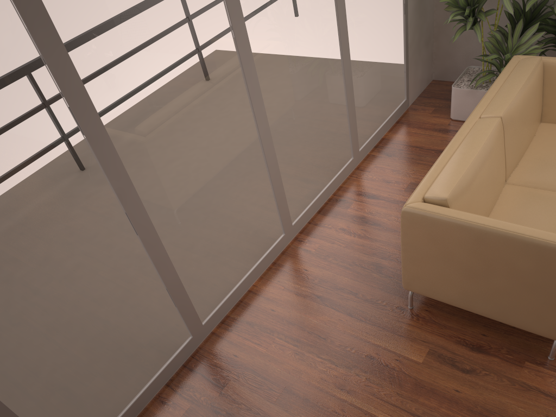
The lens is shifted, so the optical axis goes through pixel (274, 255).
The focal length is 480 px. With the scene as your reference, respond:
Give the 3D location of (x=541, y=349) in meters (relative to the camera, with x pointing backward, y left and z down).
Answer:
(-2.57, -1.43, 0.51)

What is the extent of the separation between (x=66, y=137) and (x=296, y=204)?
185 cm

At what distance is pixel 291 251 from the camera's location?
3.52 metres

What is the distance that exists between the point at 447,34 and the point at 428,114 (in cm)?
82

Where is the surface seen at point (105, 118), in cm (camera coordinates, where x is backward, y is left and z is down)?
(-207, 73, -59)

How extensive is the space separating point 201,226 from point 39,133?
3.49ft

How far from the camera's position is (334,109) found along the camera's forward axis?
354cm

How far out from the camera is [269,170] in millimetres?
3106

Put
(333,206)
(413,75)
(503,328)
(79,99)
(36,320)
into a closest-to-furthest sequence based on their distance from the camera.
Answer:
(79,99)
(36,320)
(503,328)
(333,206)
(413,75)

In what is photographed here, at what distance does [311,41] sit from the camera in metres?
3.09

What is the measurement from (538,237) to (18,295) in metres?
2.23

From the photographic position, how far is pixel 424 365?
2644 millimetres

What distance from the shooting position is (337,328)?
2.94 meters

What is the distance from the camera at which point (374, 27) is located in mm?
3670

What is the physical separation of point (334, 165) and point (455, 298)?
159 centimetres

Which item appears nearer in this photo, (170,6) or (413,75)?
(170,6)

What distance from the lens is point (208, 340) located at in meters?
3.08

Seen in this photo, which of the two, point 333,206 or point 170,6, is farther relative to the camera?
point 333,206

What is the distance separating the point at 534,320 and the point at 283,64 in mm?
2009

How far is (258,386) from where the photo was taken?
2.76m

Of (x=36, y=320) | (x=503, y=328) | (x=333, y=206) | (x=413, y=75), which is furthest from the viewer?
(x=413, y=75)

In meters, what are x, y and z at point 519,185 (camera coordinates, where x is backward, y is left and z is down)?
(-2.96, -1.52, -0.43)
